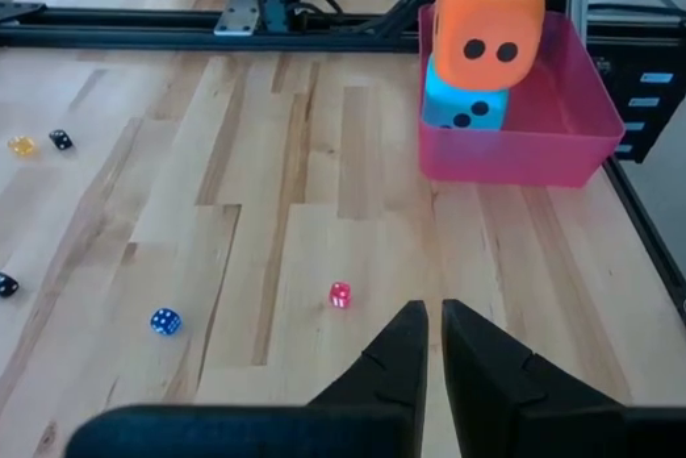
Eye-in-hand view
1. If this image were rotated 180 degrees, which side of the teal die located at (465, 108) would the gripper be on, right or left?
Right
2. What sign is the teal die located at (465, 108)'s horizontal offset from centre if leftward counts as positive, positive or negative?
Negative
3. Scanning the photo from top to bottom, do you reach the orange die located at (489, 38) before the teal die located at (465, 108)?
Yes
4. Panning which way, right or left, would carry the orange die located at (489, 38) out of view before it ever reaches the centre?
Left
